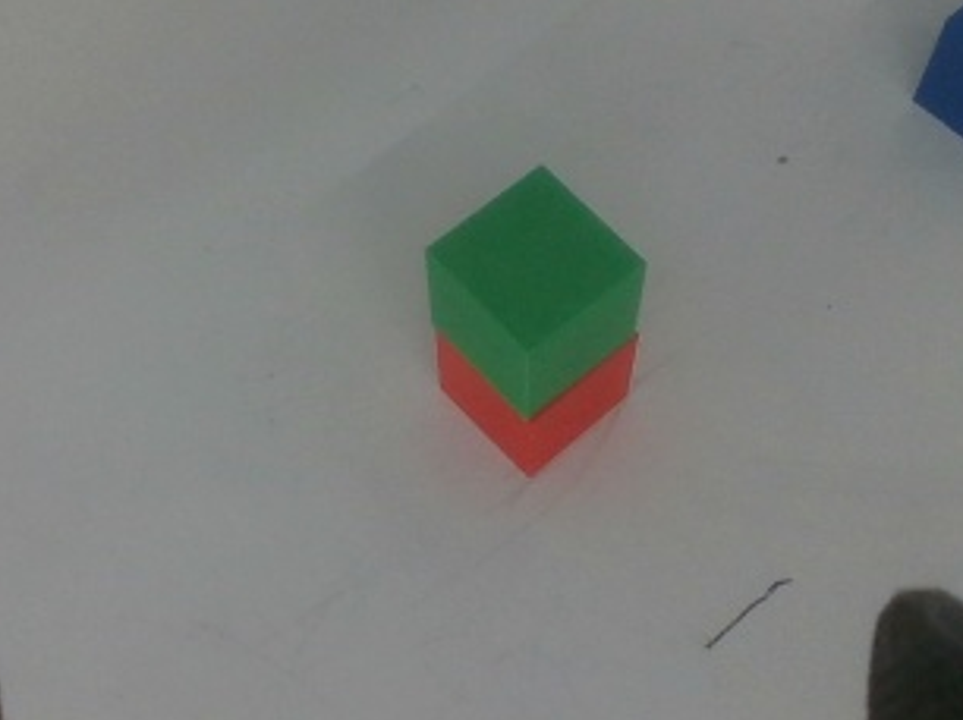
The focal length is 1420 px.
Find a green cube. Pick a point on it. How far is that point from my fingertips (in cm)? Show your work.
Where the fingertips would meet: pixel (459, 704), depth ≈ 11.9 cm
Green cube: pixel (536, 275), depth ≈ 42.7 cm
Ahead = object depth - fingertip depth = 42.7 - 11.9 = 30.8 cm
Right of the fingertips ≈ 3.3 cm
Down from the fingertips ≈ -5.5 cm
Total distance = √(ahead² + right² + down²) = √(30.8² + 3.3² + (-5.5)²) = 31.5 cm
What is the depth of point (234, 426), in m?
0.54
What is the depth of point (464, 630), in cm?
49.2
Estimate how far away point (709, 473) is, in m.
0.51
